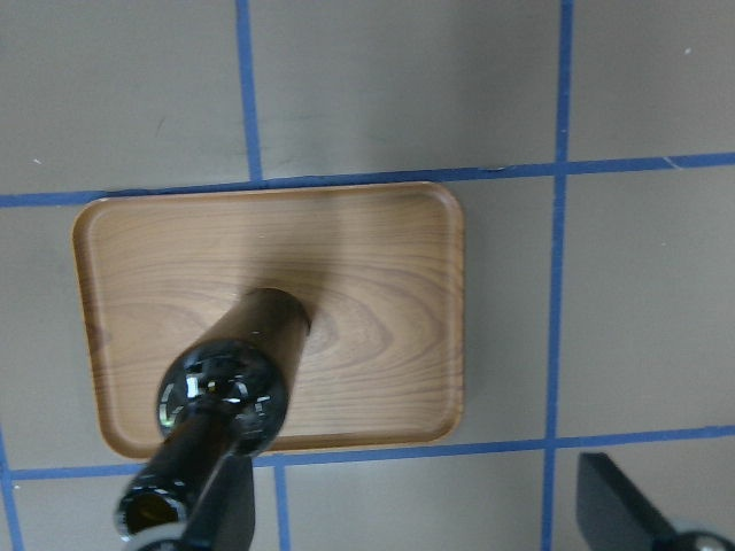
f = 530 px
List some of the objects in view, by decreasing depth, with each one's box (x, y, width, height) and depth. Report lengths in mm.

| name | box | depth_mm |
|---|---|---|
| wooden tray | [72, 183, 391, 275] | 443 |
| brown glass bottle | [116, 289, 193, 248] | 276 |

